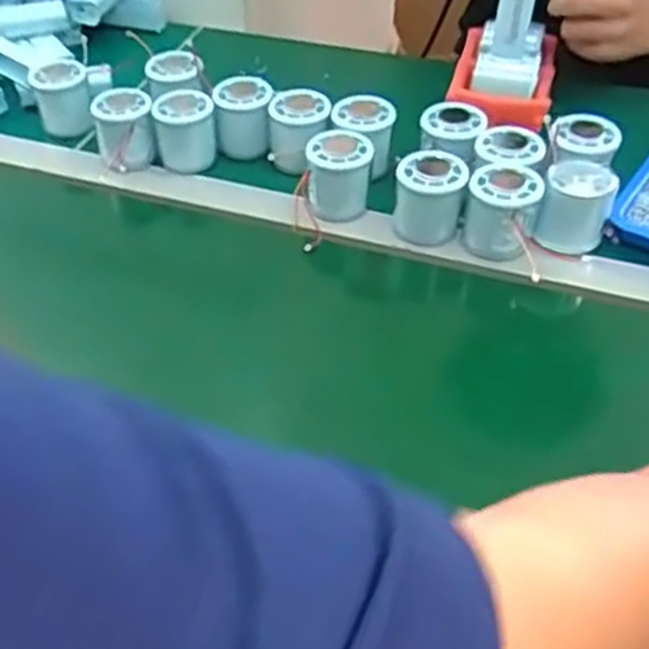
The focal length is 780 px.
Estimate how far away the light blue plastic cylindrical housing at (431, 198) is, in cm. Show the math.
Edge pixels: (431, 149), (431, 247)
Actual span ≈ 8.3 cm
Span in pixels = 247 - 149 = 98 px
Distance from the camera = focal length · actual span / span in pixels = 780 · 8.3 / 98 = 66.1 cm
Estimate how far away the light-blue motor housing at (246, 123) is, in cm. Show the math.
Edge pixels: (243, 75), (243, 161)
Actual span ≈ 8.4 cm
Span in pixels = 161 - 75 = 86 px
Distance from the camera = focal length · actual span / span in pixels = 780 · 8.4 / 86 = 76.2 cm
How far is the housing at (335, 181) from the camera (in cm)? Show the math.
Edge pixels: (339, 129), (339, 222)
Actual span ≈ 8.2 cm
Span in pixels = 222 - 129 = 93 px
Distance from the camera = focal length · actual span / span in pixels = 780 · 8.2 / 93 = 68.8 cm
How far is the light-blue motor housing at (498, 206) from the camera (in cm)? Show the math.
Edge pixels: (503, 163), (503, 261)
Actual span ≈ 8.2 cm
Span in pixels = 261 - 163 = 98 px
Distance from the camera = focal length · actual span / span in pixels = 780 · 8.2 / 98 = 65.3 cm
